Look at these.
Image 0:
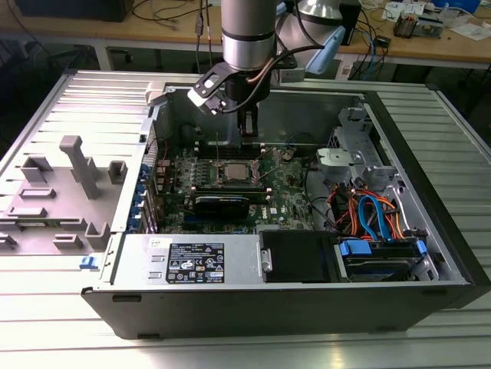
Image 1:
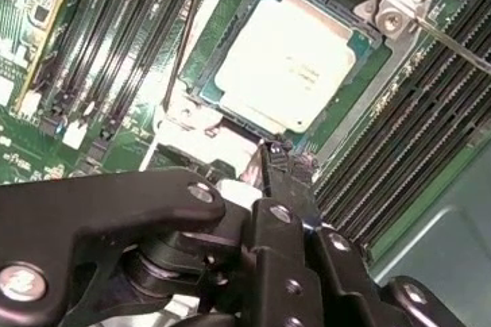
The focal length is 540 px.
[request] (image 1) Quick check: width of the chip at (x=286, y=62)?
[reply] roughly 4 cm
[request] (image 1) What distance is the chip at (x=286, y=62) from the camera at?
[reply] roughly 20 cm
